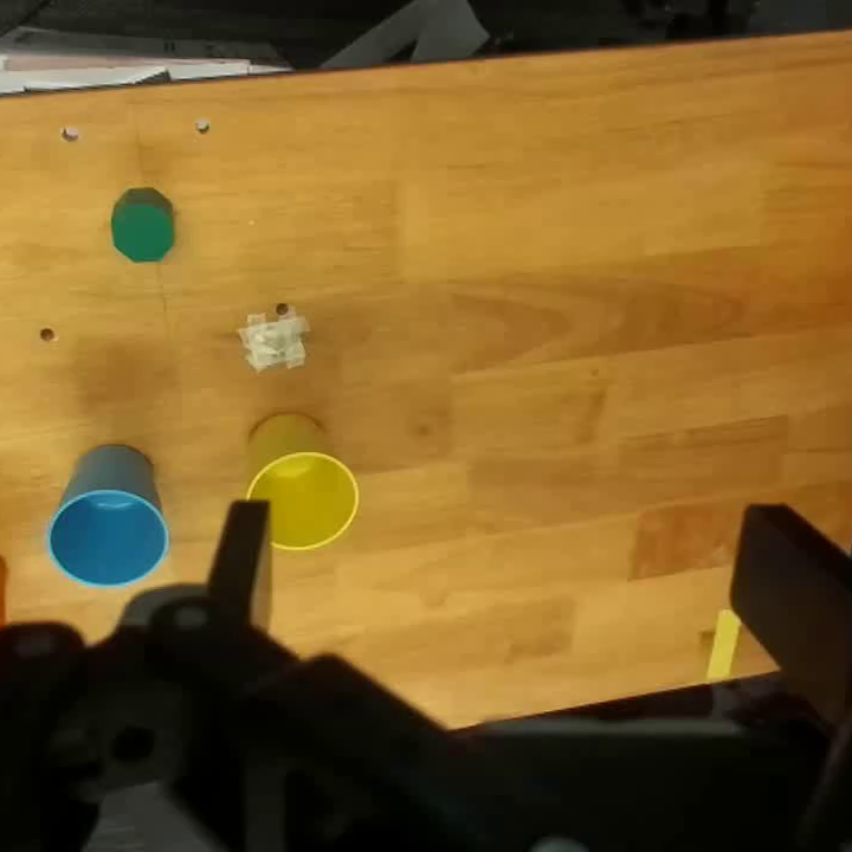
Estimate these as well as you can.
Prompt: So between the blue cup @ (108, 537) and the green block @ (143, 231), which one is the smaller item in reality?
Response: the green block

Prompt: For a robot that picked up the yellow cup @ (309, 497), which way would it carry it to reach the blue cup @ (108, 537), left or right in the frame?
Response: left

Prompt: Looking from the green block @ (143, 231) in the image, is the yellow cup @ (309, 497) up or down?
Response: down

